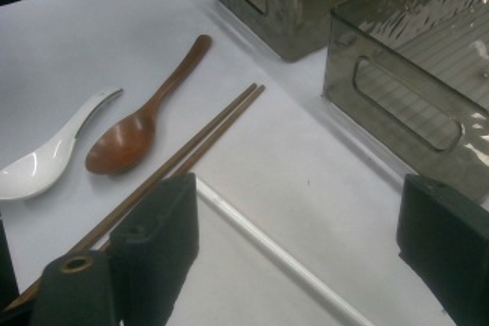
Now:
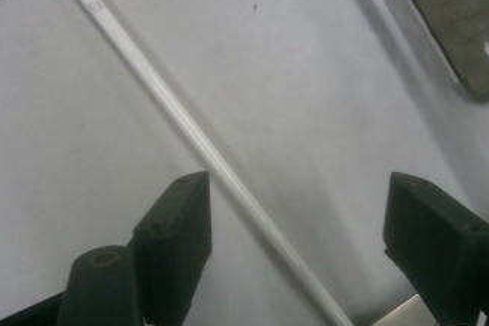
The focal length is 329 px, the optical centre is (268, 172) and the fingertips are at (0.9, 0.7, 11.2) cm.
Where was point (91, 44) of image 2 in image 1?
[217, 223]
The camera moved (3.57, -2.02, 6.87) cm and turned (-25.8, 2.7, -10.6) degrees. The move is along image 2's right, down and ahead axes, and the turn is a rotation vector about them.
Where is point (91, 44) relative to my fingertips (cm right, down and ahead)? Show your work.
In image 1: (217, 223)
Lens distortion: small
With the camera's turn undone = (217, 223) rotated by (25.8, -2.7, 10.6) degrees = (204, 59)
Shift in x = 204 − 91 = 113 px
Pixels from centre = 204 − 268 = -64 px
Depth = (focal length × move right − pixels from centre × move ahead) / shift = (329 × 3.57 − (-64) × 6.87) / 113 = (1174.53 − (-439.68)) / 113 = 1614.21 / 113 = 14.3 cm
Right of the camera = (x − centre x) × depth / focal length = (91 − 268) × 14.3 / 329 = -7.7 cm
Down from the camera = (y − centre y) × depth / focal length = (44 − 172) × 14.3 / 329 = -5.6 cm
Offset = (right, down, depth) − fingertips = (-7.7, -5.6, 14.3) − (0.9, 0.7, 11.2) = (-8.6, -6.3, 3.1) cm
Between the fingers? no
